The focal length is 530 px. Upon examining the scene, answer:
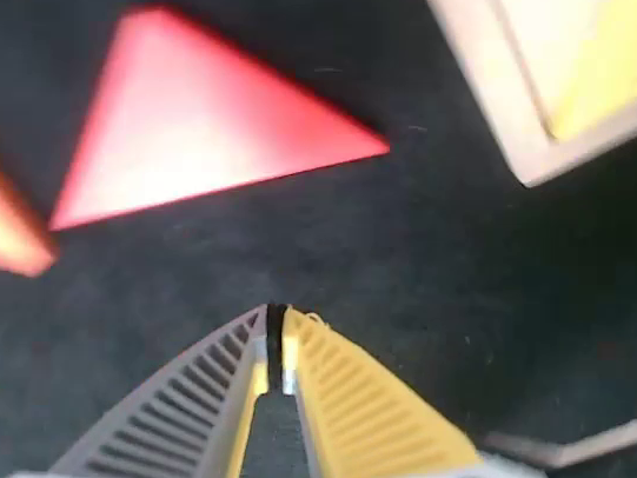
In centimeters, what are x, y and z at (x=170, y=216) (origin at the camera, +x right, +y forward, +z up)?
(-4.7, 16.8, 0.7)

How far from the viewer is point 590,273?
191mm

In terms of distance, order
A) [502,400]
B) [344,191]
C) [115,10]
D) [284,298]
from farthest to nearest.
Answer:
1. [502,400]
2. [284,298]
3. [344,191]
4. [115,10]

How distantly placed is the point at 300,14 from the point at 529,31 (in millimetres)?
61

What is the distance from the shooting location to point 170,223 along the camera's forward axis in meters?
0.17

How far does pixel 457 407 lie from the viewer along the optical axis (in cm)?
22.4

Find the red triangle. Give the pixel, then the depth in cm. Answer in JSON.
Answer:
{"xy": [191, 118], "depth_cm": 14.5}

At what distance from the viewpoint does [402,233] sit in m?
0.18

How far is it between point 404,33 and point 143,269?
11.0 cm

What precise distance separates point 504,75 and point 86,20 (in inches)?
4.36

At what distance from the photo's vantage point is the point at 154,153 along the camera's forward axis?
0.15 meters

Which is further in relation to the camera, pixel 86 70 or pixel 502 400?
pixel 502 400

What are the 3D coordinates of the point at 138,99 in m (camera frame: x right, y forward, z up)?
(-0.048, 0.142, 0.037)

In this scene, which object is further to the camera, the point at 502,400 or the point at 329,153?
the point at 502,400

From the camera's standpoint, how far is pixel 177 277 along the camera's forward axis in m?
0.18

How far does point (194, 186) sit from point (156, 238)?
2.7 cm

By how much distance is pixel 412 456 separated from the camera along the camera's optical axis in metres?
0.08

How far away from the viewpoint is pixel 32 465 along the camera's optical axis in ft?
0.75
